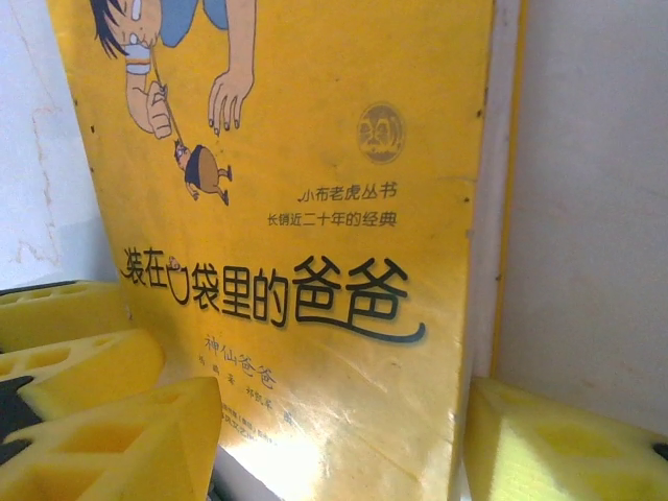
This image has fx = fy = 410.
**Question:** Along the viewing direction, how far away is point [132, 288]? I need it in mm. Number only.
**Answer:** 151

**Question:** In this picture, how far from the camera is point [375, 78]? I need it in mm. Number only.
**Answer:** 69

**Question:** i need the depth for point [283, 338]
I need it in mm. Number only.
**Answer:** 101

**Question:** What depth would a depth sensor at the camera report for point [242, 129]? I need it in mm. Number only.
**Answer:** 90

**Question:** i need the depth for point [392, 189]
I need it in mm. Number only.
**Answer:** 72

**Question:** So how far away from us is point [594, 243] in this picture? I need it in mm. Number only.
**Answer:** 74

**Question:** I need to know: is point [109, 431] over 40 millimetres from the camera? (Y/N)
**Answer:** Y

**Question:** Determine the distance from point [375, 78] to point [242, 129]. I need it in mm. Number only.
**Answer:** 35

